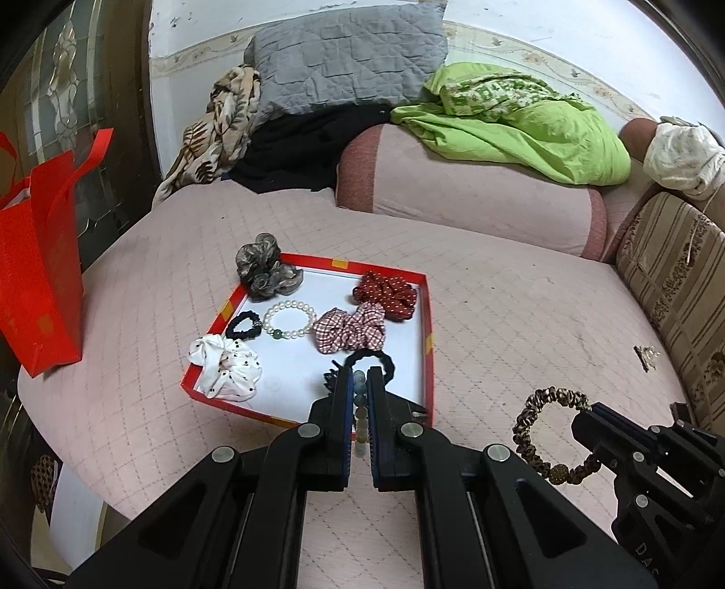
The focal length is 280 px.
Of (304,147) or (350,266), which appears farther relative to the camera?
(304,147)

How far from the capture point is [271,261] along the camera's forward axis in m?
0.39

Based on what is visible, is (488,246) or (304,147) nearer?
(488,246)

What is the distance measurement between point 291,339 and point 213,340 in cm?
9.9

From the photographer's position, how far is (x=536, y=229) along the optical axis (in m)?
0.61

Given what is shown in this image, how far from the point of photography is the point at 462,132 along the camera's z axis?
532mm

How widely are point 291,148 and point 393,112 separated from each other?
0.30 meters

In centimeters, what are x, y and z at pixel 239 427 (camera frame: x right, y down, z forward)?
(-12.4, 12.9, 24.7)

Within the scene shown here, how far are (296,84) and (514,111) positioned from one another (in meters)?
0.58

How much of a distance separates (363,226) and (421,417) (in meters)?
0.44

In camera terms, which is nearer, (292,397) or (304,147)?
(292,397)

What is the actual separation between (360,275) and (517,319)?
26.9cm

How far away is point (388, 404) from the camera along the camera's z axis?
0.303ft

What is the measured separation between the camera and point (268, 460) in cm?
6.4

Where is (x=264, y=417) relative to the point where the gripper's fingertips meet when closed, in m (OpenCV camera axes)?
(-0.094, 0.078, 0.115)

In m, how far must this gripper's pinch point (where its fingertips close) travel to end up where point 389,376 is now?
0.18

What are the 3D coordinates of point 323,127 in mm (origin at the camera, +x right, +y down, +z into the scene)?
(-99, -460, 624)

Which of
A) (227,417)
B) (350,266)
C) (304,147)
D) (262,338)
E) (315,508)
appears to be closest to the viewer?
(315,508)

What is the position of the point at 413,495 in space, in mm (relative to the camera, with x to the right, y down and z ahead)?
(49, 180, 212)

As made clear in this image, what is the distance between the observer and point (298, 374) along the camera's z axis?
0.989 ft

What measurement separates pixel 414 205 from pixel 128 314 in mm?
648

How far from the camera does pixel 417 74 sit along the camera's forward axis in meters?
0.55

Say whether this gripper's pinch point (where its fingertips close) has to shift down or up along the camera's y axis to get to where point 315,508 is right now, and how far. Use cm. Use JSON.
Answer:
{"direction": "down", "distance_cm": 14.9}

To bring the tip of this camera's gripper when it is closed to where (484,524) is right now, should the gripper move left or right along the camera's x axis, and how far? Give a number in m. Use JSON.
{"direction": "right", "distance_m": 0.033}

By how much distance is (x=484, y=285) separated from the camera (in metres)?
0.46

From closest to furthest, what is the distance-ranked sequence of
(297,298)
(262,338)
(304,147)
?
(262,338)
(297,298)
(304,147)

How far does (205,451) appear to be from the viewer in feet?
0.72
